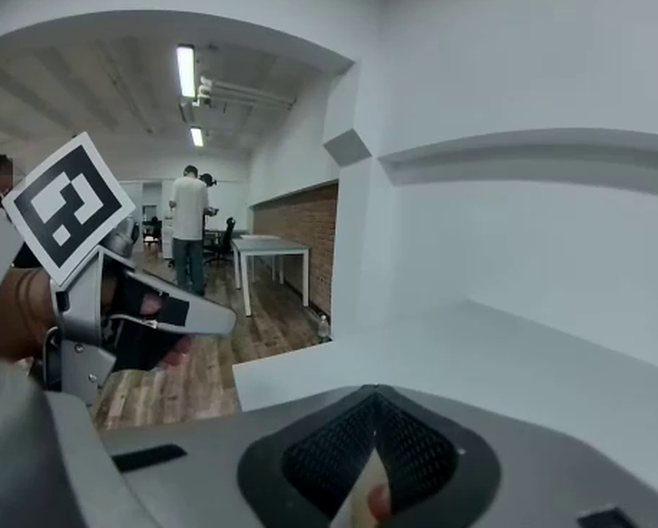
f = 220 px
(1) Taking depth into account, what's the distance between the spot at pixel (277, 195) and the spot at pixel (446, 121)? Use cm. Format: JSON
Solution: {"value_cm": 300.3}
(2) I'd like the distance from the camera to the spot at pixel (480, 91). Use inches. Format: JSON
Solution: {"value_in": 24.9}
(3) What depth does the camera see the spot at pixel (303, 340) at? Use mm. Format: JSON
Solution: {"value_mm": 1956}
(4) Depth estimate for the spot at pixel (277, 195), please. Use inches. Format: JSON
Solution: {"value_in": 135.9}
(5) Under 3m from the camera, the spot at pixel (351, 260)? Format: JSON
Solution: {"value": true}
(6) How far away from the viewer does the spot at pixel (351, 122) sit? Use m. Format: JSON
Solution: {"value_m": 1.174}
